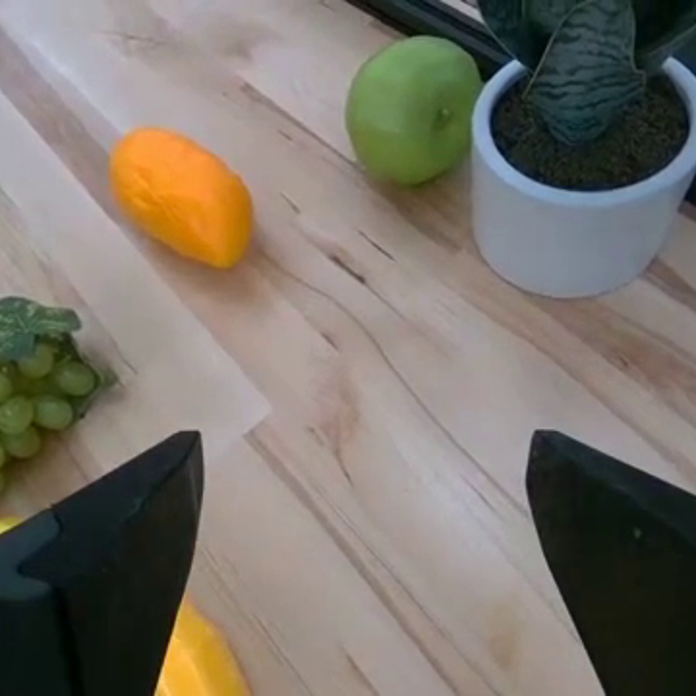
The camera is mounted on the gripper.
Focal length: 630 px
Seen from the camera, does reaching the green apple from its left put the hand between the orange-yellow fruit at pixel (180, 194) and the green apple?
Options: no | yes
yes
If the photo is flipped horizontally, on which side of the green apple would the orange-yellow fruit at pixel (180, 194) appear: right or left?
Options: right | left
right
